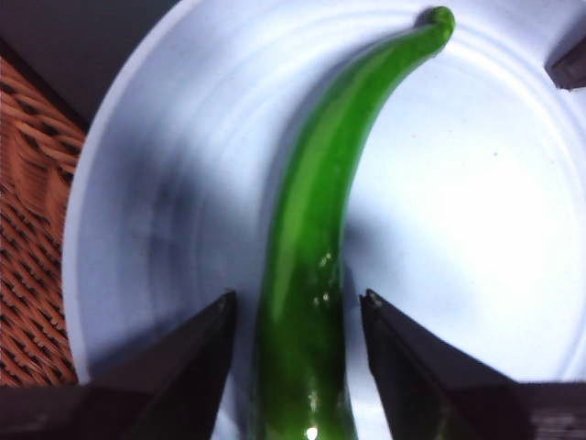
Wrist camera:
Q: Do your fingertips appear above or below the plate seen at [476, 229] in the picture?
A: Below
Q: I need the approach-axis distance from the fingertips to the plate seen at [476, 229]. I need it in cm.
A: About 4.4 centimeters
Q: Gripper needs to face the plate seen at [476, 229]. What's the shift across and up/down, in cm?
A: 7.3 centimeters to the right / 0.8 centimeters up
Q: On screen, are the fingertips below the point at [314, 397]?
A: No
